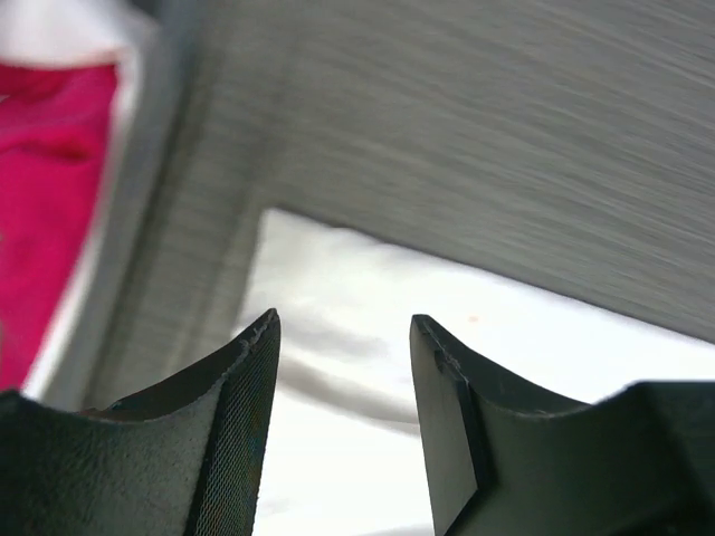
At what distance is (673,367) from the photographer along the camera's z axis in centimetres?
29.5

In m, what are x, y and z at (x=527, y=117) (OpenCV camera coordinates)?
(0.106, -0.096, 0.273)

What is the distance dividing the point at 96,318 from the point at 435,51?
26.3 cm

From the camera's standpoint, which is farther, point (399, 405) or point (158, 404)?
point (399, 405)

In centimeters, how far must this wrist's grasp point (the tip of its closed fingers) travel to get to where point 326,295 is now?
13.1

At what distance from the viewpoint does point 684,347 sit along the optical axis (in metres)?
0.294

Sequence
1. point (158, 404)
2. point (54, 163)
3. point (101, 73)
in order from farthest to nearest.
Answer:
1. point (101, 73)
2. point (54, 163)
3. point (158, 404)

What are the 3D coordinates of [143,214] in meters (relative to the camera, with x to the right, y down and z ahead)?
(-0.132, -0.034, 0.268)

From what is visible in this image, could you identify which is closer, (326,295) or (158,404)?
(158,404)

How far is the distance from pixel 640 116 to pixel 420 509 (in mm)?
297

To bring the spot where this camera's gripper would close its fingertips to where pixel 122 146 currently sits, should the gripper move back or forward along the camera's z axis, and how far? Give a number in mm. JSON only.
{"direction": "forward", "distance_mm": 28}

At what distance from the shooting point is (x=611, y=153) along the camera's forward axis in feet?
0.911

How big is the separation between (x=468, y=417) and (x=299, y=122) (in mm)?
228

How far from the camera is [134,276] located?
27.2cm

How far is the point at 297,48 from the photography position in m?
0.262

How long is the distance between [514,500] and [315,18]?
0.274 meters

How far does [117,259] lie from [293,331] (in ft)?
0.372

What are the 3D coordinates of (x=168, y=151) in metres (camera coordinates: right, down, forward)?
(-0.116, -0.072, 0.265)

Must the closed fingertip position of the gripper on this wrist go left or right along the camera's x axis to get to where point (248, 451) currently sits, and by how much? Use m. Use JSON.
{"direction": "left", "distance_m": 0.022}

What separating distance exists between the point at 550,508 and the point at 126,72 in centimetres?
20.4

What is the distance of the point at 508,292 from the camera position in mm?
283

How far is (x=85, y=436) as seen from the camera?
0.043 meters

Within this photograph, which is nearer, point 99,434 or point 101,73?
point 99,434

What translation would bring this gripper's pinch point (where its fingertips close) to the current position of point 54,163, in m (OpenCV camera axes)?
(-0.107, -0.057, 0.008)

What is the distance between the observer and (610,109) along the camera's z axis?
0.901 ft

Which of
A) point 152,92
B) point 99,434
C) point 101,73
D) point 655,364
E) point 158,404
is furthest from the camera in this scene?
point 655,364

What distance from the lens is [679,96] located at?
0.276 metres
